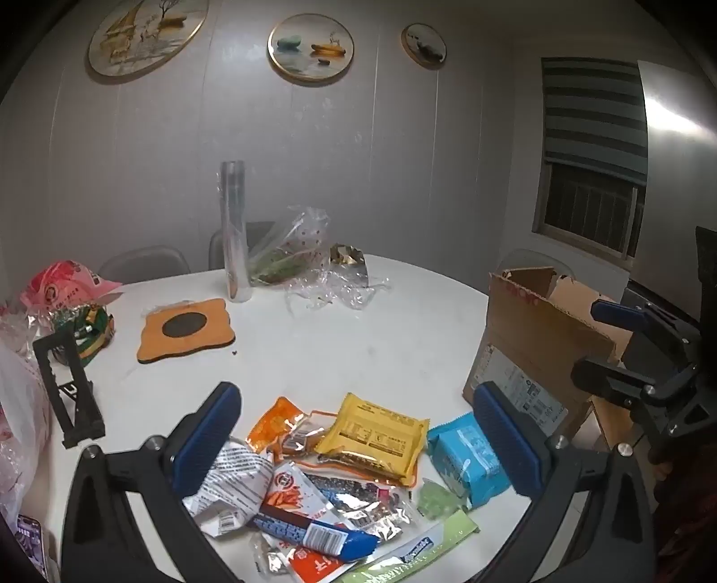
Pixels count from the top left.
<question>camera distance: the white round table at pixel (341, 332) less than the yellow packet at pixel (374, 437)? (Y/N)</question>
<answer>N</answer>
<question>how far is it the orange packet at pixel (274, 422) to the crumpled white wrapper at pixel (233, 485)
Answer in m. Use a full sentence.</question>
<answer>The real-world distance between the orange packet at pixel (274, 422) and the crumpled white wrapper at pixel (233, 485) is approximately 0.105 m.</answer>
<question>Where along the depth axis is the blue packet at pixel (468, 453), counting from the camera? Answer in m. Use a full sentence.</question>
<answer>The camera is separated from the blue packet at pixel (468, 453) by 0.219 m.</answer>
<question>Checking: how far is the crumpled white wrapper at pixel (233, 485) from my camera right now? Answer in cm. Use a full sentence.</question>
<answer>The range from the camera to the crumpled white wrapper at pixel (233, 485) is 16.9 cm.</answer>
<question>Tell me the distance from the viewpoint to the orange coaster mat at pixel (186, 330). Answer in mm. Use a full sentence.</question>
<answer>The orange coaster mat at pixel (186, 330) has a depth from the camera of 431 mm.</answer>
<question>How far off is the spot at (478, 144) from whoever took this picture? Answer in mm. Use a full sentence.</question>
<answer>The spot at (478, 144) has a depth from the camera of 1431 mm.</answer>
